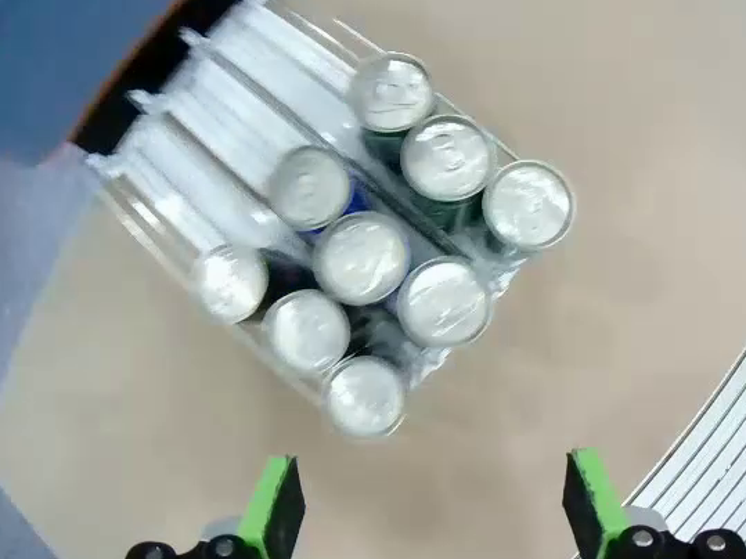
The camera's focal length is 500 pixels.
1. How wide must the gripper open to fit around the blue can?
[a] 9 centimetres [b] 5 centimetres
b
